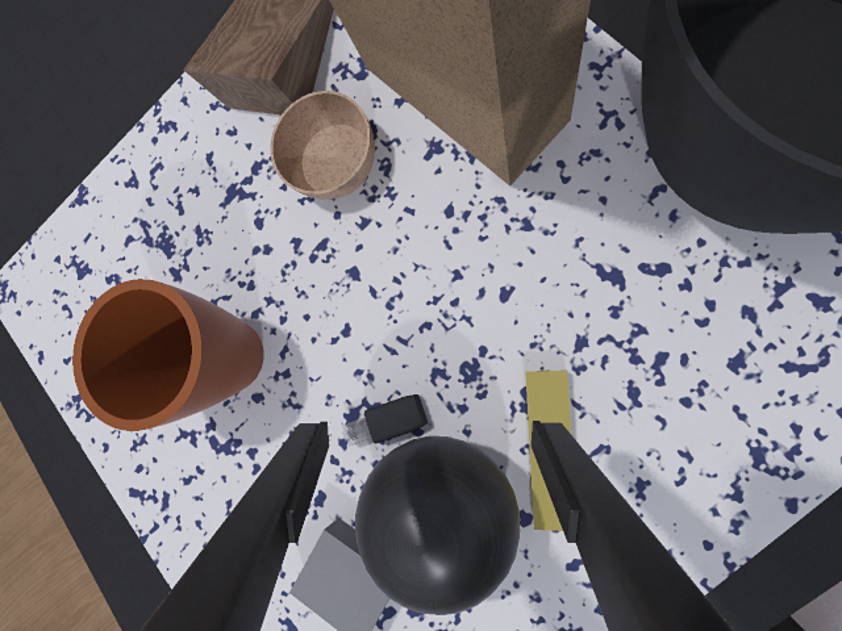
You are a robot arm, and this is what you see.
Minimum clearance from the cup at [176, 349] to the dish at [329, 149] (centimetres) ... 7.4 cm
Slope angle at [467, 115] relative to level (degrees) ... 90 deg
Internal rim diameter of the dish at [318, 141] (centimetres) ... 5.5 cm
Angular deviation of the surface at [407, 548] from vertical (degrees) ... 81 deg
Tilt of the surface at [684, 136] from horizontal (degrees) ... 84 deg
